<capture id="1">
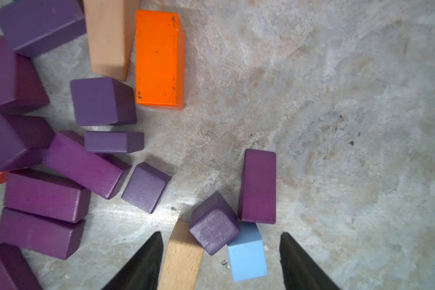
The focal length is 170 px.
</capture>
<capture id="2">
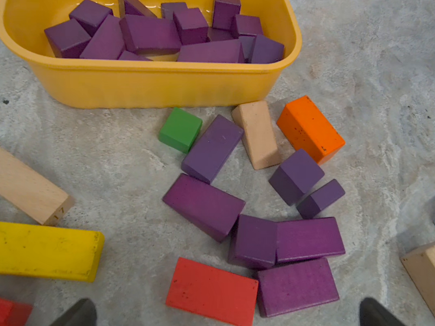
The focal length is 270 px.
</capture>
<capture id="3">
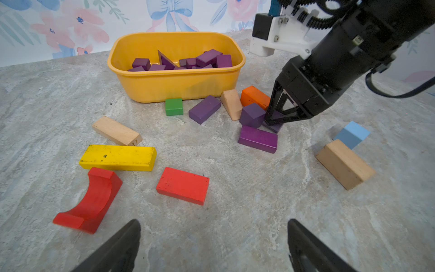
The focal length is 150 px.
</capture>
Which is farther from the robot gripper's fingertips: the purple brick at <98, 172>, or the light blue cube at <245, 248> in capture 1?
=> purple brick
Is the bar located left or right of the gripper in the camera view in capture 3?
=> left
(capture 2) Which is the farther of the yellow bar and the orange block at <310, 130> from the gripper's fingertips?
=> orange block
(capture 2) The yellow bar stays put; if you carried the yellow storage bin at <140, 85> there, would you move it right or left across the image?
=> left
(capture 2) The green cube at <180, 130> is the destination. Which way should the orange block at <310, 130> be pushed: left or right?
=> left
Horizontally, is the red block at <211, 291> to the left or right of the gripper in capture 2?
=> left
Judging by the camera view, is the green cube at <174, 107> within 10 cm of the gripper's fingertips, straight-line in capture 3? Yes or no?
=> no
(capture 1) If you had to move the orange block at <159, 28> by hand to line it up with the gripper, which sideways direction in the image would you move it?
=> right
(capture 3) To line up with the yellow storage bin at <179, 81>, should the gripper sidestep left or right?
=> left
